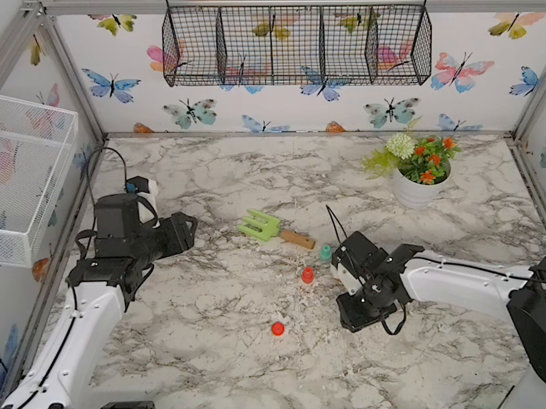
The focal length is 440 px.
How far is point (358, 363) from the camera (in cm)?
85.2
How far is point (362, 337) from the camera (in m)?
0.880
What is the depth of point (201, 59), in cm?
103.0
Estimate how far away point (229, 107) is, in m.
1.208
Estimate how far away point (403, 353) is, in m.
0.863
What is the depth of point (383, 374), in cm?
83.8
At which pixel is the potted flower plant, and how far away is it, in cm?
(418, 166), 99.3 cm
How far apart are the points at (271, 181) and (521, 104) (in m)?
0.706
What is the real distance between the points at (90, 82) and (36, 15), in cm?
22.3
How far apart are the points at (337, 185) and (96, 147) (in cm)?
69.6
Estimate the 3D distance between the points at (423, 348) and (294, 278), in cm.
29.2
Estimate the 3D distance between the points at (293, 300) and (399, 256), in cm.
32.4
